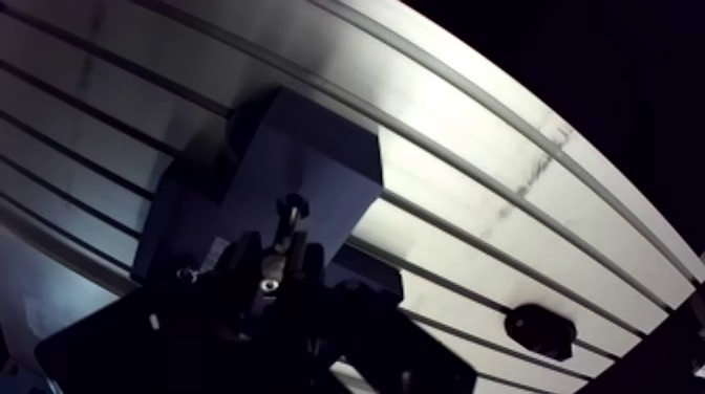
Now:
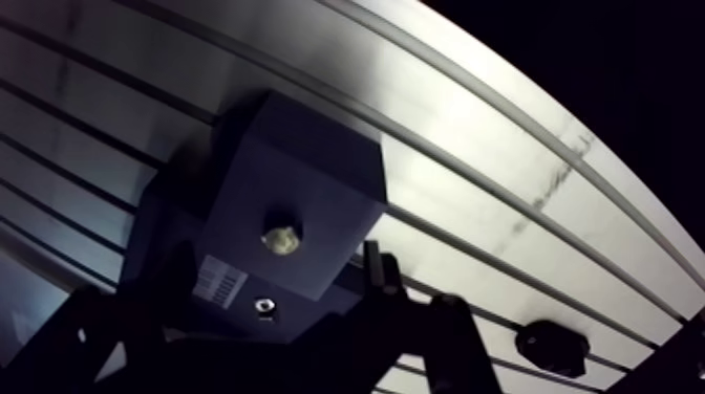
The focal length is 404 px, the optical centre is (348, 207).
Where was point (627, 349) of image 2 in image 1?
[615, 336]
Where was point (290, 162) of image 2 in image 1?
[299, 148]
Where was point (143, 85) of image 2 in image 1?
[162, 80]
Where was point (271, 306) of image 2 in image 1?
[275, 286]
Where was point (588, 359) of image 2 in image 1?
[575, 345]
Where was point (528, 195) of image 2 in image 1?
[512, 183]
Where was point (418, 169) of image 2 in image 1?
[410, 157]
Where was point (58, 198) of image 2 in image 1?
[76, 185]
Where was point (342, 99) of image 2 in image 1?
[344, 95]
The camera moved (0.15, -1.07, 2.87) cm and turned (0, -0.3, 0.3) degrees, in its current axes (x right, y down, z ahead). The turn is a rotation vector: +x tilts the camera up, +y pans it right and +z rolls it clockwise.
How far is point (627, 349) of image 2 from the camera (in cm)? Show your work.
Match in image 1: (615, 336)
Lens distortion: too large to triangulate
Depth: about 37.2 cm
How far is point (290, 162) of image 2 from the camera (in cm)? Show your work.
Match in image 1: (299, 148)
Lens distortion: small
Corrected for the turn = (299, 148) rotated by (0, 0.3, -0.3) degrees = (301, 148)
Shift in y = 148 - 162 = -14 px
Pixels from centre = 148 - 207 = -59 px
Depth = (focal length * move down - pixels from centre * move ahead) / shift = (404 * (-1.07) - (-59) * 2.87) / (-14) = (-432.28 - (-169.33)) / (-14) = -262.95 / (-14) = 18.8 cm
